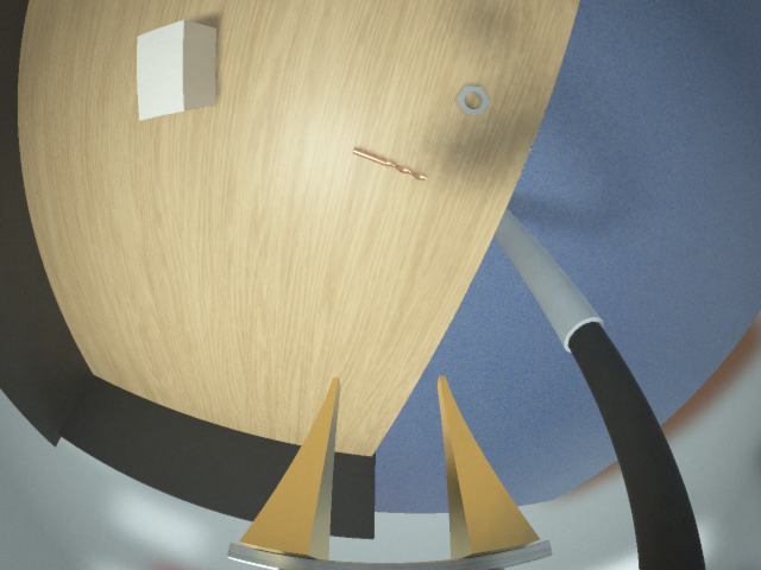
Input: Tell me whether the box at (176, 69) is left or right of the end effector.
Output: Left
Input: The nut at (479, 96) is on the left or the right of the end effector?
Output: Right
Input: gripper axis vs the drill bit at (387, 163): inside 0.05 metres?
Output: Yes
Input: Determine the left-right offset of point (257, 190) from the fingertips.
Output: Left by 0.162 metres
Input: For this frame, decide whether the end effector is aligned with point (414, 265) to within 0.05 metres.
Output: No
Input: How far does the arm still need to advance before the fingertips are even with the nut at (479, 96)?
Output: About 0.262 metres
